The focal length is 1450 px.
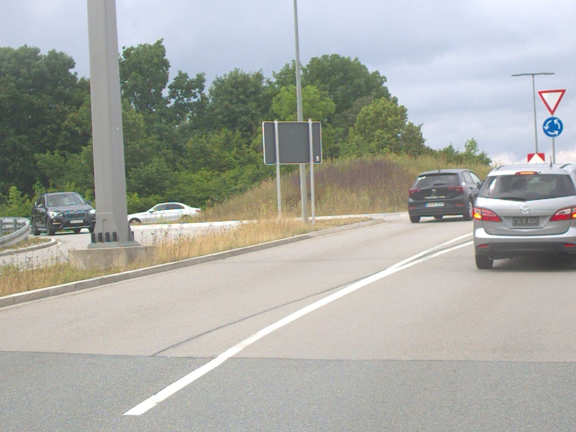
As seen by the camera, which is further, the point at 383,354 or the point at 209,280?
the point at 209,280

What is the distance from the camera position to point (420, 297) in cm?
1851

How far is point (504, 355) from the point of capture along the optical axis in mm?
12815

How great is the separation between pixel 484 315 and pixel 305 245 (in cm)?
1463

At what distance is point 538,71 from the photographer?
1600 inches

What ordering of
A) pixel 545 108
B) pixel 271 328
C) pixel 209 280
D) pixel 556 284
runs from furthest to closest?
pixel 545 108 > pixel 209 280 > pixel 556 284 > pixel 271 328

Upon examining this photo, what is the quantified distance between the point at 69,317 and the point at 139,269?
6.09 meters

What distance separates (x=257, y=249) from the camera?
28.3 meters

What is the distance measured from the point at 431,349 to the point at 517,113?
28.4 meters

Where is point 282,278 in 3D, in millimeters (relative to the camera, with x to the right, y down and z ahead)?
(-80, 933, 21807)

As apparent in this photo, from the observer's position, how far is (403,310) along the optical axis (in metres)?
16.8

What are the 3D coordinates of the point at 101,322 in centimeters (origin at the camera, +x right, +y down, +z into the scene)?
(-204, 116, 1588)

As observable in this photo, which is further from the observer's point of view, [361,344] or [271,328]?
[271,328]

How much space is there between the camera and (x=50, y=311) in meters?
16.9

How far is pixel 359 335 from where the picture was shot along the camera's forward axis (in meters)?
14.4

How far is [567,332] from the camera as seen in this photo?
48.0ft

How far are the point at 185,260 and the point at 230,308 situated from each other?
7.07 metres

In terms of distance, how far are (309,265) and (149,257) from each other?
2703 millimetres

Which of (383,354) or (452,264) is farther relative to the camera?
(452,264)

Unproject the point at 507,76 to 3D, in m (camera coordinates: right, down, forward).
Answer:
(6.22, -3.92, 40.93)

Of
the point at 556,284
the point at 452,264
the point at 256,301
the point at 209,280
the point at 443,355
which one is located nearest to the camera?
the point at 443,355

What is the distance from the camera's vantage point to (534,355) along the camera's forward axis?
12.8 m

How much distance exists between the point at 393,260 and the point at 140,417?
1581 centimetres
